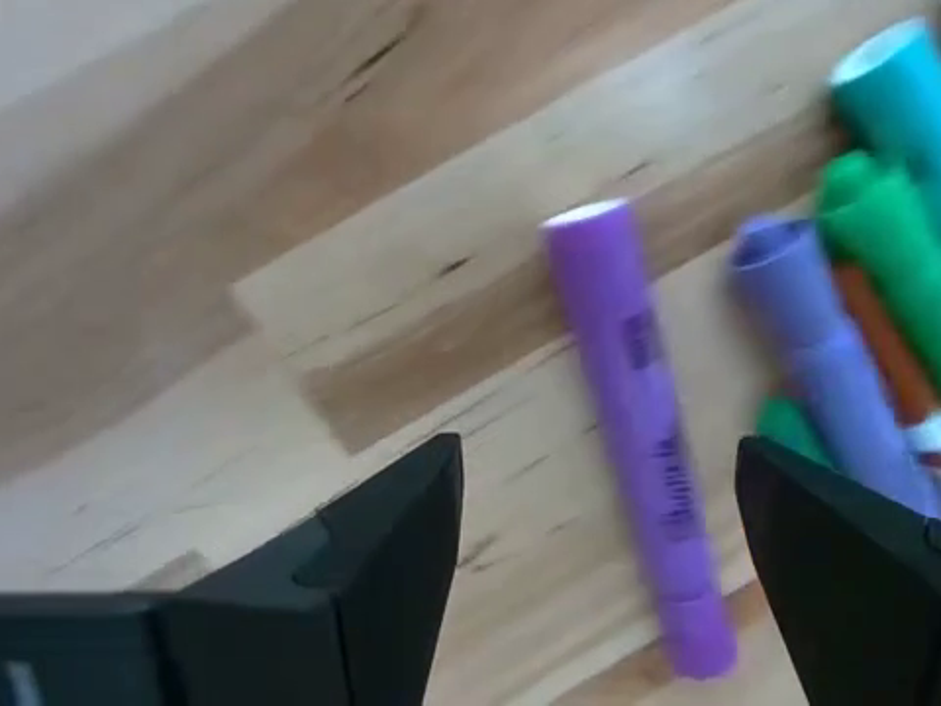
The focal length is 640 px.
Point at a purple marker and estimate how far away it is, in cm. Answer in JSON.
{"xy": [591, 234], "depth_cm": 12.7}
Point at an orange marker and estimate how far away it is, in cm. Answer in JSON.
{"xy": [926, 420], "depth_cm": 16.3}
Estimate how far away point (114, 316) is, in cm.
12.7
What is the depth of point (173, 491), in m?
0.140
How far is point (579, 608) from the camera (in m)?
0.171
